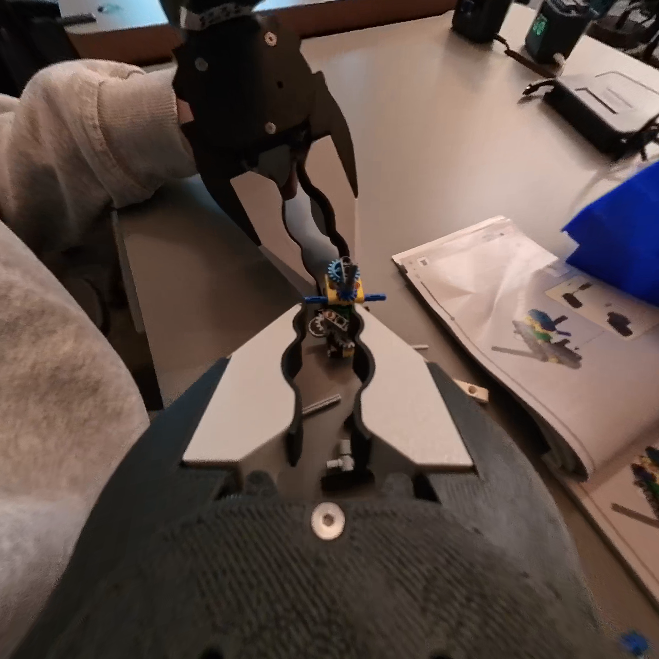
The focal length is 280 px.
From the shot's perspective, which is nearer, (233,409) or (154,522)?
(154,522)

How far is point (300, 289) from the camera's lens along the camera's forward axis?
7.83 inches

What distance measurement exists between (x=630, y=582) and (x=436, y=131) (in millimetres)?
413

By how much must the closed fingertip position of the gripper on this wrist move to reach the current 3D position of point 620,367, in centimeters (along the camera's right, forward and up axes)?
(17.7, 1.6, -3.8)

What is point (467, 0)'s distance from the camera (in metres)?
0.422

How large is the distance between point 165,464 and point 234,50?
7.77 inches

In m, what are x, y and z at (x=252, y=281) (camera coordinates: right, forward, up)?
(-0.063, 0.225, 0.039)

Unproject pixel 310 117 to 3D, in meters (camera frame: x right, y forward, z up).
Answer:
(-0.012, 0.167, 0.128)

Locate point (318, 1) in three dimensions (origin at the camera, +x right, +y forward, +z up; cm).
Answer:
(-1.7, 42.1, 49.9)

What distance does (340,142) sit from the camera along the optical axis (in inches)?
6.86

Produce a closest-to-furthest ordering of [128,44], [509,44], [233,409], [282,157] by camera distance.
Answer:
1. [233,409]
2. [282,157]
3. [128,44]
4. [509,44]

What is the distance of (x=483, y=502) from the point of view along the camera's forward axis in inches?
2.22

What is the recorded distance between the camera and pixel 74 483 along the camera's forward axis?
0.137 metres

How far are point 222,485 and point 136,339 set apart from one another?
2.734ft

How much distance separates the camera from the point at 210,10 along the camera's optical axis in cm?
11.7

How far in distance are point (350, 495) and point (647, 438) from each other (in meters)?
0.190

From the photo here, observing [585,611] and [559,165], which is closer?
[585,611]

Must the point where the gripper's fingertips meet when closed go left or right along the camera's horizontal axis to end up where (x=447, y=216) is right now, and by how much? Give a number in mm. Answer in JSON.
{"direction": "right", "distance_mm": 113}

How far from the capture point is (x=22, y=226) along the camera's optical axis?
239 millimetres

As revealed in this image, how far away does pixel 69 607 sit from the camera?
0.043m

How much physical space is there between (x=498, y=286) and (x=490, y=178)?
14.7cm

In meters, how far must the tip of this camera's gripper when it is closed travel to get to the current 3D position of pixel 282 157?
0.111

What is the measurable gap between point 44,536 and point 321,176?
211mm

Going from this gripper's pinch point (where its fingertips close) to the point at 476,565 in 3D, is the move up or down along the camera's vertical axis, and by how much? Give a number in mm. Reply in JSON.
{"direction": "down", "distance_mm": 52}

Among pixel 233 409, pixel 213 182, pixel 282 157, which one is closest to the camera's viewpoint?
pixel 233 409

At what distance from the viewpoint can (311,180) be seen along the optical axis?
0.572 feet

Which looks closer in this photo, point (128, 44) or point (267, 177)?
point (267, 177)
